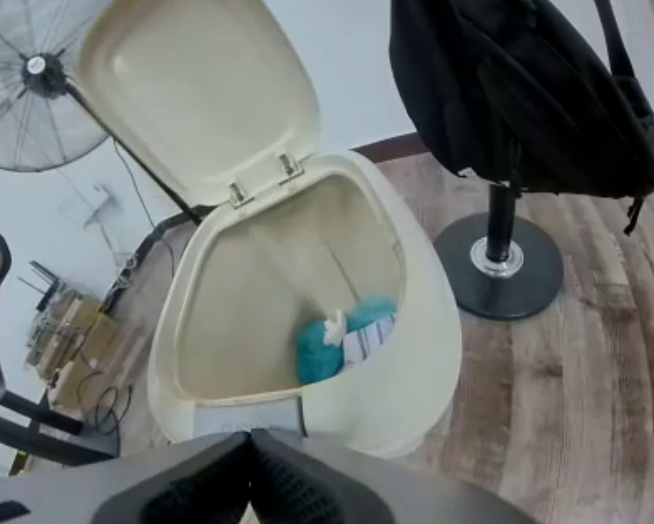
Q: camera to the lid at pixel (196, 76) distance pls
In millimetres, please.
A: 215 millimetres or so.
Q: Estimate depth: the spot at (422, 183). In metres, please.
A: 0.963 metres or so.
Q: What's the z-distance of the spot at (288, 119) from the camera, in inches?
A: That's 10.4 inches.
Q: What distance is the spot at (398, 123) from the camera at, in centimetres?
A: It's roughly 101.3 centimetres from the lens.
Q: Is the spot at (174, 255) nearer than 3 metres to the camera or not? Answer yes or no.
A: yes
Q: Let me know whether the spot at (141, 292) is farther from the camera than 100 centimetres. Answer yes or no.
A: yes
